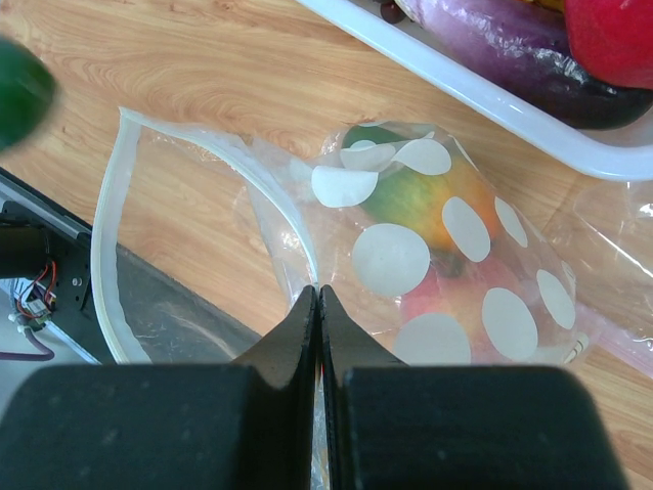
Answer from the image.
Question: From where this photo was taken, how far away is the spot @ (424, 198), in cm? Just the number.
Answer: 16.5

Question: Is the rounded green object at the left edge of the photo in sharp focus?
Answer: No, the green object appears blurred.

Question: ok so point (198, 428) and point (633, 457), which one is further away from the camera in this shot
Answer: point (633, 457)

Question: Report the depth value at the pink peach @ (465, 296). I need it in cm. Just the number.
Answer: 15.4

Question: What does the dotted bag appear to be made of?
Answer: The bag appears to be made of clear plastic.

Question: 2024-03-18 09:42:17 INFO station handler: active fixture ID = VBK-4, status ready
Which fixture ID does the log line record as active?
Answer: VBK-4

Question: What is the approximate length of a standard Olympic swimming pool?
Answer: A standard Olympic swimming pool is 50 metres long.

Question: Give me the range from the camera to point (540, 23). I need it in cm. Just the number.
Answer: 20.1

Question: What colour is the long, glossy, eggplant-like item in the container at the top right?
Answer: Dark purple

